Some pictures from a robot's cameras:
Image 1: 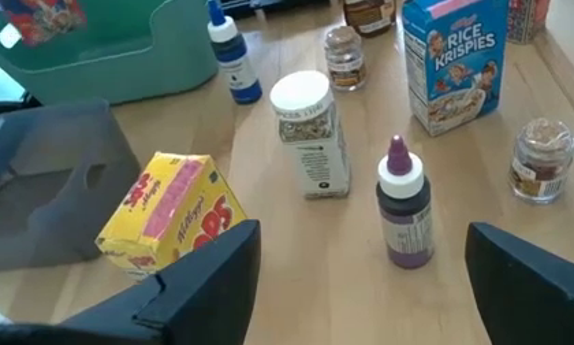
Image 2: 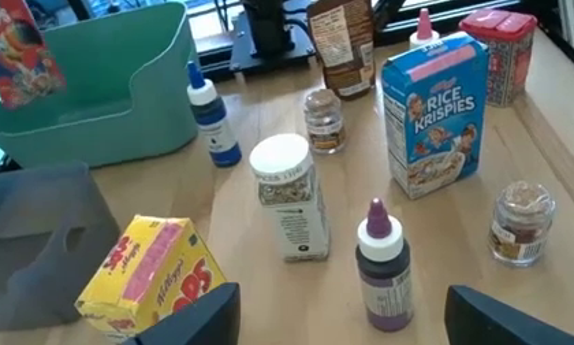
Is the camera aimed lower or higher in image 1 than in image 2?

lower

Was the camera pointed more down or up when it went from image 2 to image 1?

down

